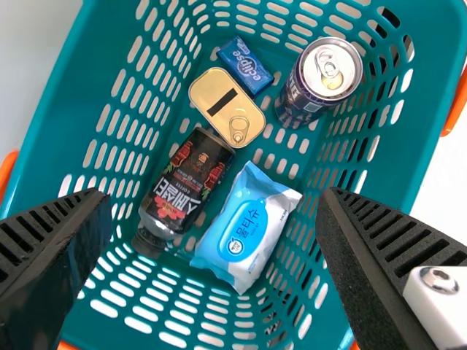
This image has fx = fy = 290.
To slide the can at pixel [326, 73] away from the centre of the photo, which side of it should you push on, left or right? left
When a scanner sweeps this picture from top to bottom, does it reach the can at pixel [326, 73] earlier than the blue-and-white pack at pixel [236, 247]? yes
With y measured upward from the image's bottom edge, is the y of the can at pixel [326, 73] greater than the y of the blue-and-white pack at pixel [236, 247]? yes
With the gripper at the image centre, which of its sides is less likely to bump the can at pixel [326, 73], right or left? left
